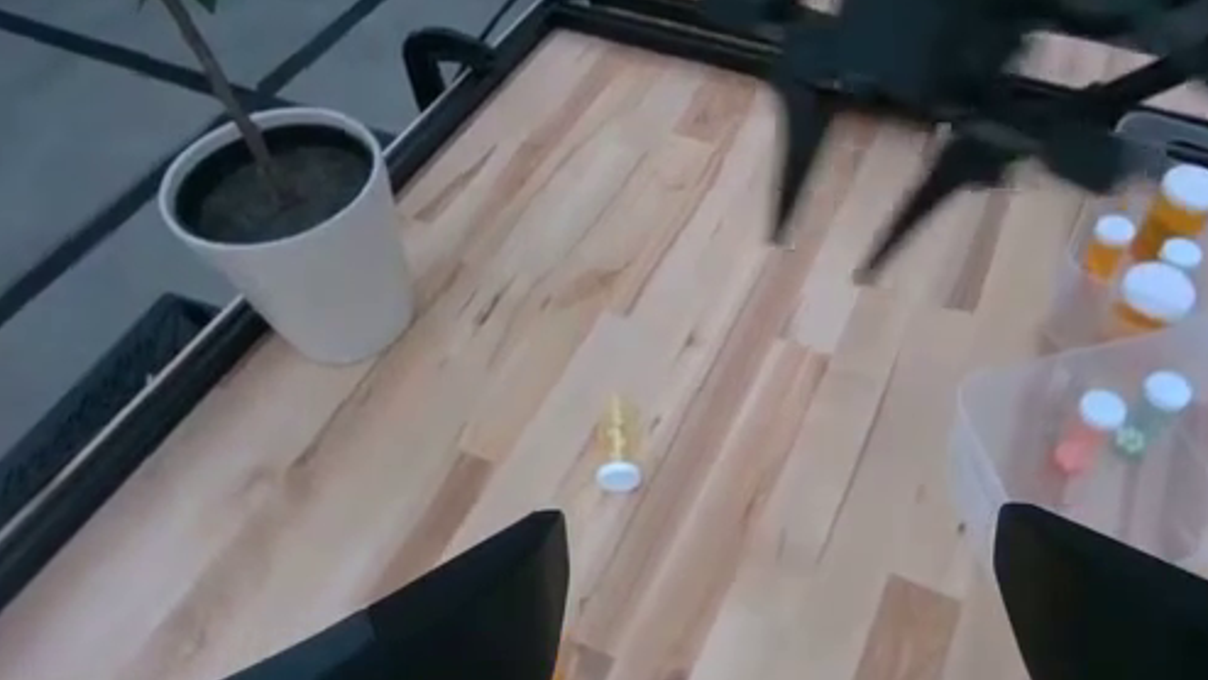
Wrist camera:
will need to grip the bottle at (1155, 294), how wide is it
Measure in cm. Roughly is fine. 5 cm
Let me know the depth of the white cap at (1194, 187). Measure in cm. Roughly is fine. 58 cm
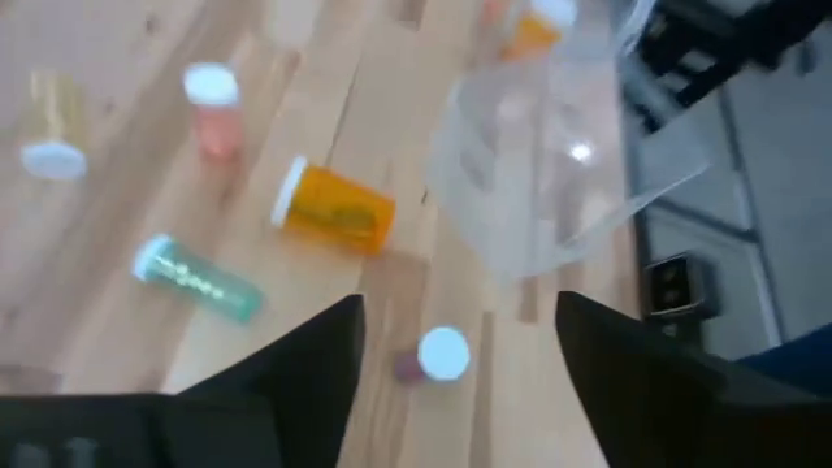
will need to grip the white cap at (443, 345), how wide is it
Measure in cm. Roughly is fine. 3 cm
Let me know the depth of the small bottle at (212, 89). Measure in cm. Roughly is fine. 23 cm
